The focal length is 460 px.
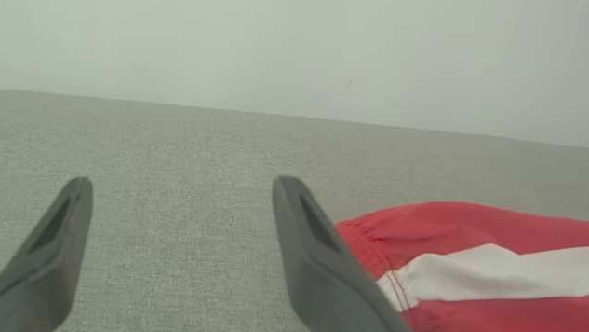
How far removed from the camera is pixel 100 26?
23.33 inches

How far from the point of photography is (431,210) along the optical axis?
264 millimetres

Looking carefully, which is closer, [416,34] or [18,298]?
[18,298]

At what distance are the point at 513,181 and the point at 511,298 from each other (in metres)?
0.241

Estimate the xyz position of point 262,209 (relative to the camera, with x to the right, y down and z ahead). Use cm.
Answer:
(-2.3, 3.0, 32.5)

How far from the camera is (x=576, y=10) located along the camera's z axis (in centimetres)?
74.9

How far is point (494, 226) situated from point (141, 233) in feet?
0.660

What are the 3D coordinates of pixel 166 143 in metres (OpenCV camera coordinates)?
(-0.111, -0.021, 0.383)

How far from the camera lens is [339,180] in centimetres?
38.8

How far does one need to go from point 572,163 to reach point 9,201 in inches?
21.70

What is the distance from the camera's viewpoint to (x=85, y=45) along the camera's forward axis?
0.598m

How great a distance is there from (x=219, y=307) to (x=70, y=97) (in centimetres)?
32.1

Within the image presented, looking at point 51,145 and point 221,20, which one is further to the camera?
point 221,20

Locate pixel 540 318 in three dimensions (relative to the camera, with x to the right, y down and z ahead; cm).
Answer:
(11.3, 7.2, 24.2)

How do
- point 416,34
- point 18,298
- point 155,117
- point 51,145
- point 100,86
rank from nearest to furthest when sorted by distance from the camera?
point 18,298, point 51,145, point 155,117, point 100,86, point 416,34

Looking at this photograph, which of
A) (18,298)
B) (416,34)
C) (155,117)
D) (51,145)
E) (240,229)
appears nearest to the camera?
(18,298)

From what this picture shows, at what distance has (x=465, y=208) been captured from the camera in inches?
10.85

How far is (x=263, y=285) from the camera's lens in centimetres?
26.4

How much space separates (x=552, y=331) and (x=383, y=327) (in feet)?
0.670

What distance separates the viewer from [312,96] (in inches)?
28.16

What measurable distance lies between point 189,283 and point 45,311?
183 millimetres

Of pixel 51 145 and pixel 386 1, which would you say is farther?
pixel 386 1

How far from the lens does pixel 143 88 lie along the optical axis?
646 millimetres
